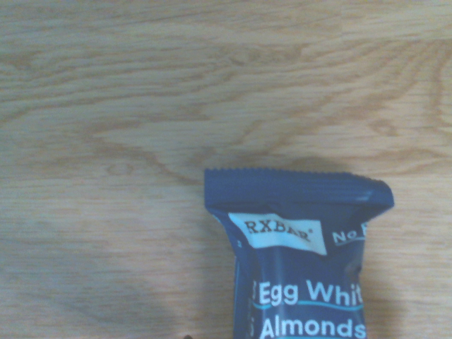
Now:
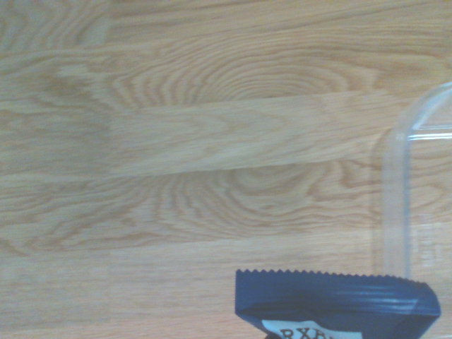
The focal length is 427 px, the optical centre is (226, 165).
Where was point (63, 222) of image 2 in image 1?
[252, 123]
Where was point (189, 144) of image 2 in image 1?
out of view
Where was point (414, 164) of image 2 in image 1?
out of view
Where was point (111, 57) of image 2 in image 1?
out of view
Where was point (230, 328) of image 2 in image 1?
out of view
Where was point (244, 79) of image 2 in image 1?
out of view
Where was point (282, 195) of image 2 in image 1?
out of view
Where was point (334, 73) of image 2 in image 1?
out of view
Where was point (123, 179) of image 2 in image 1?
[369, 46]
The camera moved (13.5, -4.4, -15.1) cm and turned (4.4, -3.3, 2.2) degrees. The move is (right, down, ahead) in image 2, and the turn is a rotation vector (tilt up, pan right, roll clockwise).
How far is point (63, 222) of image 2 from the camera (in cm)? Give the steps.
In image 1: (252, 123)
Lens distortion: small
With the camera's turn undone = (252, 123) rotated by (-4.4, 3.3, -2.2) degrees = (276, 154)
Parallax in x = 276 - 63 = 213 px
Pixels from centre = 276 - 226 = 50 px
Depth = (focal length * move right - pixels from centre * move ahead) / parallax = (427 * 13.5 - 50 * (-15.1)) / 213 = (5764.5 - (-755)) / 213 = 6519.5 / 213 = 30.6 cm
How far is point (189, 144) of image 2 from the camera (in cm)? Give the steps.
In image 1: out of view, so can't triangulate
Depth: about 31.5 cm
